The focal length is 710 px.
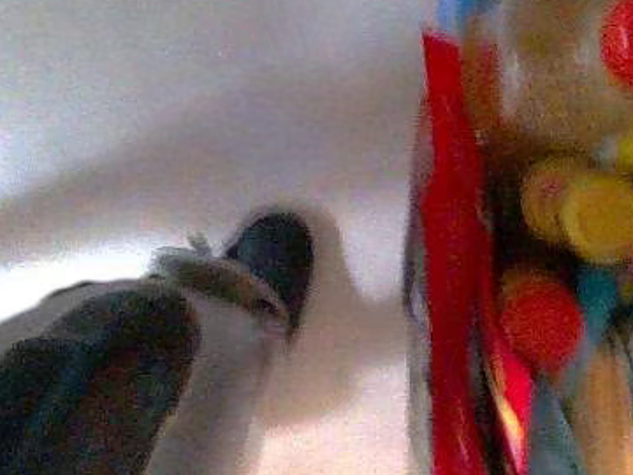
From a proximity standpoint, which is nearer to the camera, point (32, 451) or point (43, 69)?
point (32, 451)

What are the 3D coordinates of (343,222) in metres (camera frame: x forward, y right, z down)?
(0.614, 0.024, -0.013)

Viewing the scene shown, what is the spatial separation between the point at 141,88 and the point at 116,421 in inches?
21.94

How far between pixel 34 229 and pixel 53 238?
18 mm

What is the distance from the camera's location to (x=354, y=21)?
58.9 cm

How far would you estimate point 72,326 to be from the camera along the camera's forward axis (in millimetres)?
81

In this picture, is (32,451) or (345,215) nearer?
(32,451)

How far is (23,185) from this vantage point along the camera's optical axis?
0.62 m

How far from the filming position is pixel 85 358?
7.5cm

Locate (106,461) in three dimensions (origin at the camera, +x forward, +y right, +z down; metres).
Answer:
(0.078, -0.023, 0.024)

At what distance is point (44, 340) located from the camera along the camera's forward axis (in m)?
0.08

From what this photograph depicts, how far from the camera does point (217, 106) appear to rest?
1.988 feet

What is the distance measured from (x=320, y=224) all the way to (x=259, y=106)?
0.11m

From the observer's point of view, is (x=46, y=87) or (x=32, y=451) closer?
(x=32, y=451)

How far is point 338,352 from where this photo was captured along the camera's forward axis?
64.2 cm

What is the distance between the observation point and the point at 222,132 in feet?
2.00

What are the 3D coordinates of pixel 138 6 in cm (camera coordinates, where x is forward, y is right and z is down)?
(59.4, -14.5, -18.9)

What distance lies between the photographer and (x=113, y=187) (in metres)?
0.62

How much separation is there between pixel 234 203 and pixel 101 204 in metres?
0.11

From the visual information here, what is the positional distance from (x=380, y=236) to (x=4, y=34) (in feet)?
1.15

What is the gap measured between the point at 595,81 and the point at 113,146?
47.6 centimetres
